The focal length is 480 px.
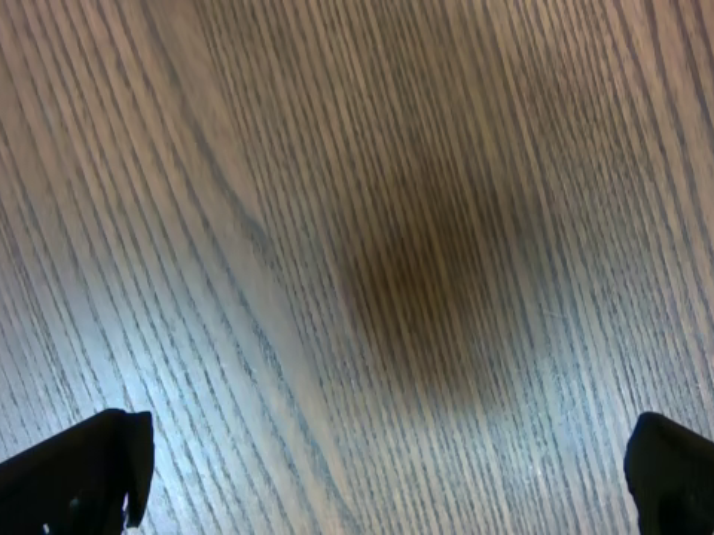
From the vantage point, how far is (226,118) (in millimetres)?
156

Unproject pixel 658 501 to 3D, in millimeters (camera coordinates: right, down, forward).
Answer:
(53, 41, 82)

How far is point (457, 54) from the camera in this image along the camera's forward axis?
0.15 metres

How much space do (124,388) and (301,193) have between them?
0.09 metres

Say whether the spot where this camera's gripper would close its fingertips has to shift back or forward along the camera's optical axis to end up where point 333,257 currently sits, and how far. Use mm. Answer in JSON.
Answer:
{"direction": "forward", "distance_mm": 61}

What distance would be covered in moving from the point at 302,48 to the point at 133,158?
0.07 metres

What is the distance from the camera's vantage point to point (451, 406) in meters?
0.16

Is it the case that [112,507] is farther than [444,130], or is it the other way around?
[444,130]

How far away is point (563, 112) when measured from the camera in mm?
147

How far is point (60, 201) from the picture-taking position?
0.16m

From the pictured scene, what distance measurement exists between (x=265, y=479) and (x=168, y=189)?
102 millimetres

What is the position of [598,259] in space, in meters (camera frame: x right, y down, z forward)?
(0.076, -0.003, 0.150)

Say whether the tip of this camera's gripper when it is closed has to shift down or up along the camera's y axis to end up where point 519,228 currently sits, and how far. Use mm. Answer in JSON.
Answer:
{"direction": "up", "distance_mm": 46}

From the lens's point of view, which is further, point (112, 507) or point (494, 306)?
point (494, 306)

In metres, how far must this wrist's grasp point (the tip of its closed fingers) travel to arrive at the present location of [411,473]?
0.08

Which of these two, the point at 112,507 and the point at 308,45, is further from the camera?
the point at 308,45

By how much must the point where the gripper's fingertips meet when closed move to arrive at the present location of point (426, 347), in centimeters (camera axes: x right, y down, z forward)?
(2.0, -0.8, 6.1)

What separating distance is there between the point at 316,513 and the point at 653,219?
14.7 cm

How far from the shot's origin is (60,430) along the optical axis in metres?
0.17

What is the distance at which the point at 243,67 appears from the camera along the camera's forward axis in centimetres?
15.4

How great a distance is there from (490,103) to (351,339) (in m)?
0.09

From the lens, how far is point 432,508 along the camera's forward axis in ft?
0.53

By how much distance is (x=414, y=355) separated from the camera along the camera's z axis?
15.7 cm

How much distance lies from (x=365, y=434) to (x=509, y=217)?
0.09 metres

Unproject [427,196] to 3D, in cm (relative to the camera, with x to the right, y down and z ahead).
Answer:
(2.2, -2.2, 15.2)
